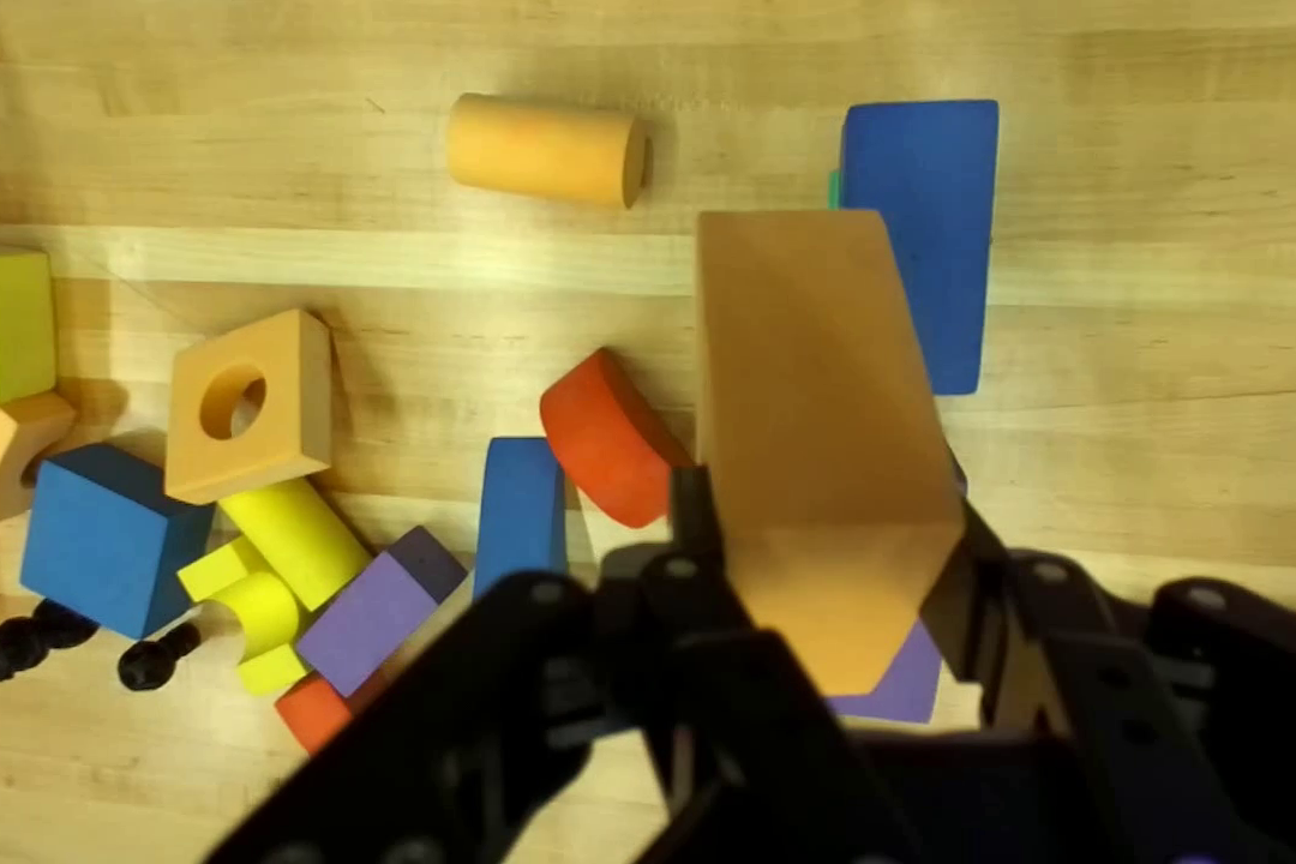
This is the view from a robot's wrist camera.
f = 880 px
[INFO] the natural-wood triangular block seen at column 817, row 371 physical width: 3.8 centimeters.
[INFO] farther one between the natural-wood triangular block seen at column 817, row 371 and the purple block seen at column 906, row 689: The purple block.
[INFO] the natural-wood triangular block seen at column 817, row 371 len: 9.4 centimeters.
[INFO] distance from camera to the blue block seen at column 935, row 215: 22.2 centimeters.
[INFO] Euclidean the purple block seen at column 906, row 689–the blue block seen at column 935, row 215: 13.2 centimeters.
